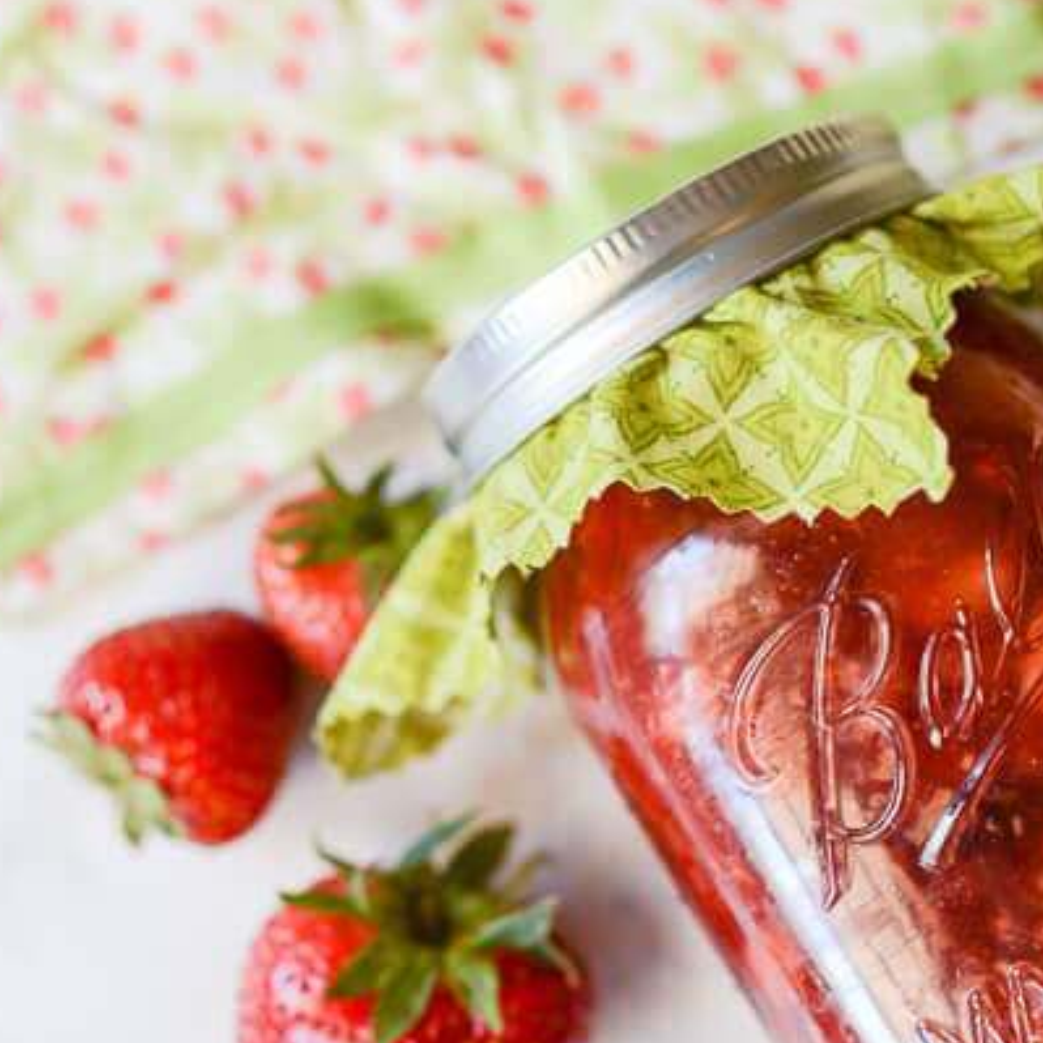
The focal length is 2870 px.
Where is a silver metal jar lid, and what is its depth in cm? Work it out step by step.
Pixel: (660, 278)
Edge pixels: (435, 419), (895, 132)
Size in the image = sqrt((895 - 435)^2 + (419 - 132)^2) = 542 px
True size ≈ 6.3 cm
Depth = focal length * true size / size in the image = 2870 * 6.3 / 542 = 33.4 cm
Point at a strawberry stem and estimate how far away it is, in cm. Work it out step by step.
Pixel: (435, 926)
Edge pixels: (328, 989), (552, 897)
Size in the image = sqrt((552 - 328)^2 + (989 - 897)^2) = 242 px
True size ≈ 3.3 cm
Depth = focal length * true size / size in the image = 2870 * 3.3 / 242 = 39.1 cm
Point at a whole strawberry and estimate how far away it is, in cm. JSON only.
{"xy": [411, 1015], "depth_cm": 38.2}
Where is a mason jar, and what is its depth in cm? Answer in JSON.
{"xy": [958, 769], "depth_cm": 33.2}
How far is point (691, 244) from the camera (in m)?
0.333
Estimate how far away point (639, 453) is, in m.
0.326
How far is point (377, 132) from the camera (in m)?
0.413
